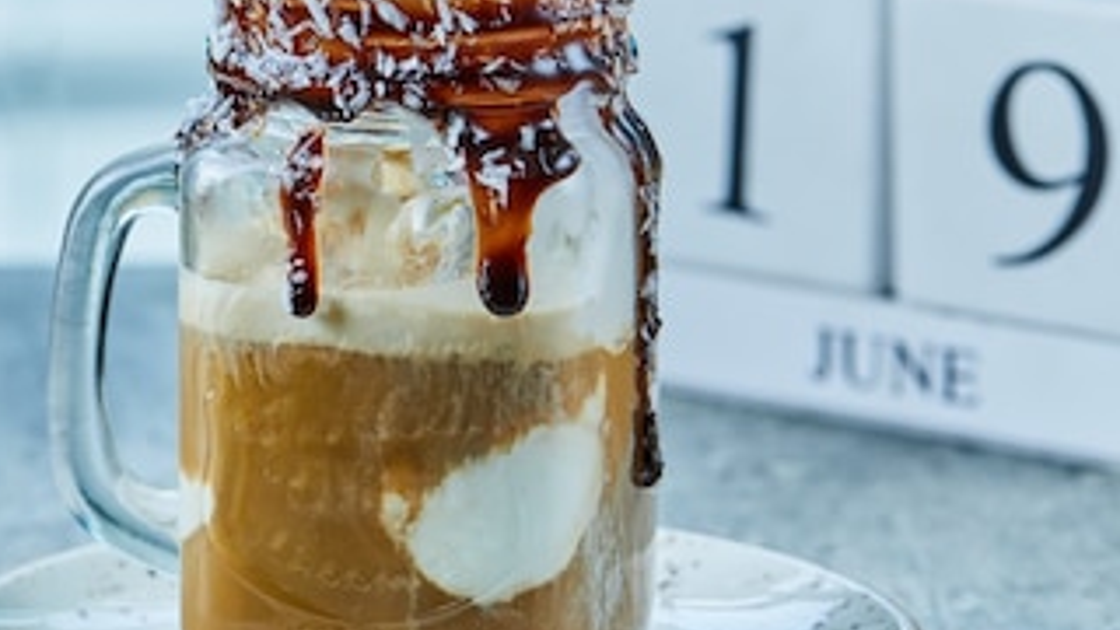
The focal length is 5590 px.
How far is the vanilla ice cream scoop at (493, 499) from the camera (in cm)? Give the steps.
Endpoints: (382, 519), (604, 412)
Physical size: about 3.4 cm
Size in pixels = sqrt((604 - 382)^2 + (519 - 412)^2) = 246 px
Distance from the camera = focal length * physical size / size in pixels = 5590 * 3.4 / 246 = 77.3 cm
